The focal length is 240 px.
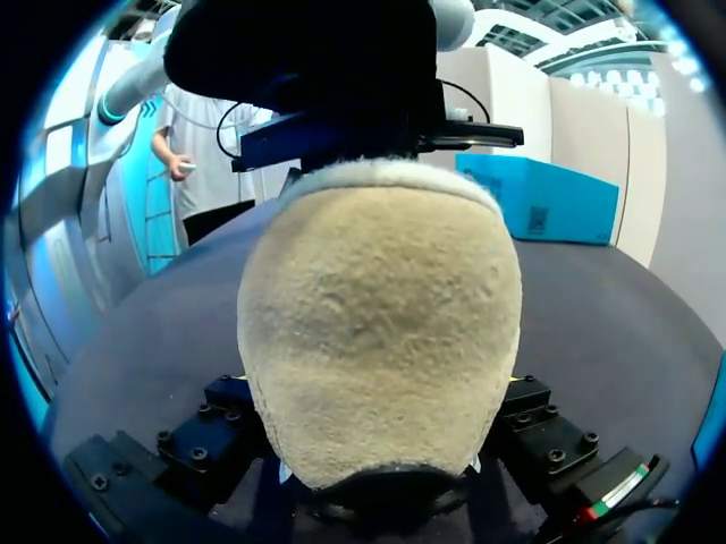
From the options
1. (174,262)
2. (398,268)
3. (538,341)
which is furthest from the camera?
(174,262)

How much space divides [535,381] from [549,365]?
0.307 ft

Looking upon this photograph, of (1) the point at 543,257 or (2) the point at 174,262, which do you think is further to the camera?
(2) the point at 174,262

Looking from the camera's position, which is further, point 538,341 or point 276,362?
point 538,341

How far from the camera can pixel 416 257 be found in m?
0.047

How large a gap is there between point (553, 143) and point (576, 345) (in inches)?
90.19

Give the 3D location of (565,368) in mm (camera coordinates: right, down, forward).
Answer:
(136, 66, 126)

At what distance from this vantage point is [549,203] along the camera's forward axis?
1.041 ft

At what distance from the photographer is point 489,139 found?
0.251 ft

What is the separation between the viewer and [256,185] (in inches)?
66.63

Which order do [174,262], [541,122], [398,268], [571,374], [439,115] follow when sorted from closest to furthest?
1. [398,268]
2. [439,115]
3. [571,374]
4. [174,262]
5. [541,122]

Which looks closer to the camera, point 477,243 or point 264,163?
point 477,243

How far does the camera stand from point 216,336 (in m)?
0.169

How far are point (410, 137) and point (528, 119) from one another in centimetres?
207.3

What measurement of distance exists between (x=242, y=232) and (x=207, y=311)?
0.296m

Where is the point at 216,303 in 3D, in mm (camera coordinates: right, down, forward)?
(-175, 26, 214)

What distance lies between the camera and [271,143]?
8.2 cm

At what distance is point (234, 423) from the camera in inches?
2.10

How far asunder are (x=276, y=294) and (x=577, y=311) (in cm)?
26.3

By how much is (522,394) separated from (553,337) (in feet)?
0.444

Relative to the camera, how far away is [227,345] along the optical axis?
0.530ft

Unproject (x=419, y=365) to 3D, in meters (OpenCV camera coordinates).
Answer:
(0.009, 0.018, 0.048)

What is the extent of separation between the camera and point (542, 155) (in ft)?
4.878
